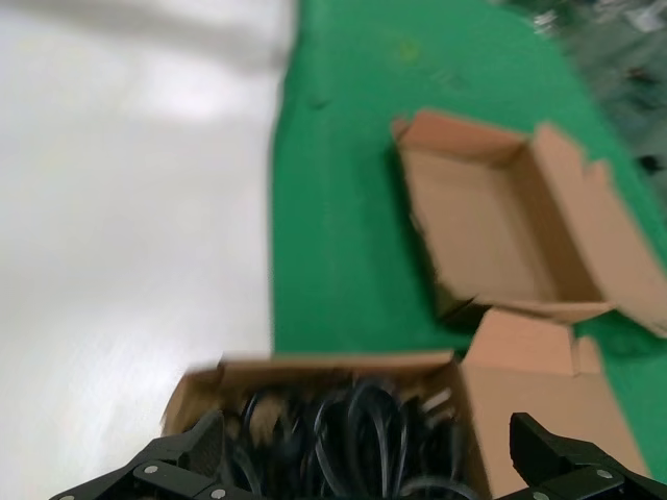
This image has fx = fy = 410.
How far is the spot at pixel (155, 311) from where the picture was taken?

0.315 m

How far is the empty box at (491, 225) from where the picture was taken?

0.506 m

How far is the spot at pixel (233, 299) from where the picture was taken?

0.343 m

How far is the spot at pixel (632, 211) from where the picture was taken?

0.644 m

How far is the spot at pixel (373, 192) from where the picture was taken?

0.465 m

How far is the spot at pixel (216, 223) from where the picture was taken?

0.374 m

